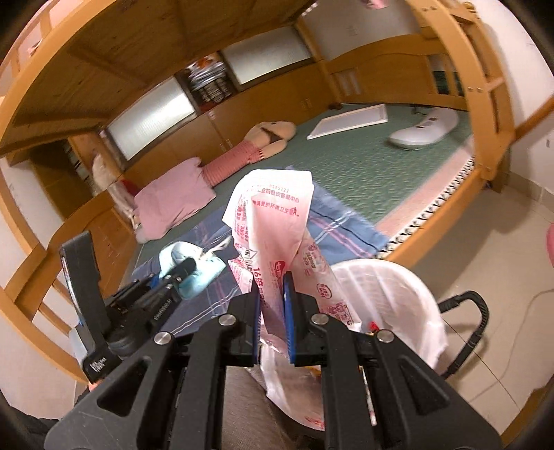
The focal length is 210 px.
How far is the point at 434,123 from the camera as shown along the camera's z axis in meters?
0.590

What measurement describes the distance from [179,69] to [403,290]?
1.795 meters

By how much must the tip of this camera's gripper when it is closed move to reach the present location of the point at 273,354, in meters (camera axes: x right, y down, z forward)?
(-0.003, 0.181, 0.181)

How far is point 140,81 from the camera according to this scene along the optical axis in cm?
95.3

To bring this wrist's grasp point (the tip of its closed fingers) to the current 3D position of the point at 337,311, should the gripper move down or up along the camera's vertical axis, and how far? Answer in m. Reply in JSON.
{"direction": "down", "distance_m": 0.021}

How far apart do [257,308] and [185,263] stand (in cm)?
16.8

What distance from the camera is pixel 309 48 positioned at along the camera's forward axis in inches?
54.10

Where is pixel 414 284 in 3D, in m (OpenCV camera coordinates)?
(0.202, 0.086, 0.252)

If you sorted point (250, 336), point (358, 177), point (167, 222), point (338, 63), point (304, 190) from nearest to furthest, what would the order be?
point (250, 336) < point (304, 190) < point (358, 177) < point (167, 222) < point (338, 63)

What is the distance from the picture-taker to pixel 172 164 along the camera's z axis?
1.521 m

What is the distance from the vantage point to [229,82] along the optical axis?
1.504 metres

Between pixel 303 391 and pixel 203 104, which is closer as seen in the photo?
pixel 303 391

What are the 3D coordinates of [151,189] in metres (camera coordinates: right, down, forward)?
(-0.811, -0.232, 1.220)

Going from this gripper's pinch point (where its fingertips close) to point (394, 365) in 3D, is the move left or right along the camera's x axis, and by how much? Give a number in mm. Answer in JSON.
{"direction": "right", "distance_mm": 37}

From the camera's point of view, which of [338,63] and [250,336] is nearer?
[250,336]

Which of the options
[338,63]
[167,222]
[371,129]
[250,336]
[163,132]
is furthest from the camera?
[163,132]

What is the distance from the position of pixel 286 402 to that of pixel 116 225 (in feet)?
4.394

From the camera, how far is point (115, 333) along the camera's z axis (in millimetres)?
110

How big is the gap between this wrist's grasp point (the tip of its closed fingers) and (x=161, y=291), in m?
0.111

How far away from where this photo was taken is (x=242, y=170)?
51.79 inches

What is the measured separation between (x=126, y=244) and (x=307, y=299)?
1.368m

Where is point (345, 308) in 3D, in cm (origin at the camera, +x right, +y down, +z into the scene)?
(4.7, 5.5, 12.8)

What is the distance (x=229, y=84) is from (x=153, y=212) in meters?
1.234

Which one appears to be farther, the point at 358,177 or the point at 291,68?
the point at 291,68

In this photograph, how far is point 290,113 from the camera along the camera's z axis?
161.2 cm

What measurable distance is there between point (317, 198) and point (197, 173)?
0.882 metres

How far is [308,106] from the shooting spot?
162.2 cm
